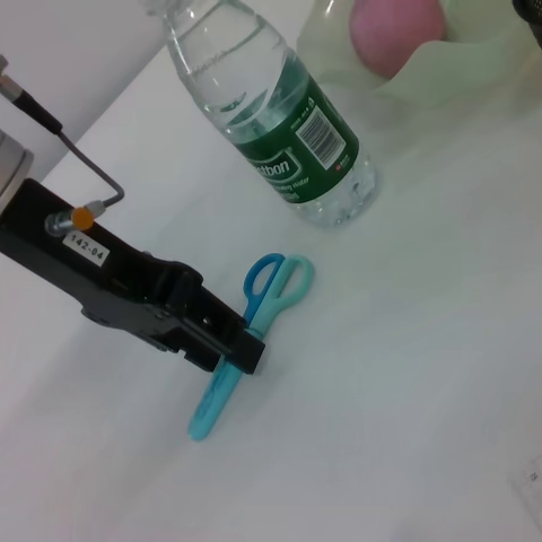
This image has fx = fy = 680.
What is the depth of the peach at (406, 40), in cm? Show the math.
Actual span ≈ 6.0 cm
Endpoints: (350, 40), (442, 40)
Span in pixels = 442 - 350 = 92 px
Depth = focal length · actual span / span in pixels = 680 · 6.0 / 92 = 44.3 cm
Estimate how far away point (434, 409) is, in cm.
30.6
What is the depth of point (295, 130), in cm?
37.0
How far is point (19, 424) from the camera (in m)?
0.501
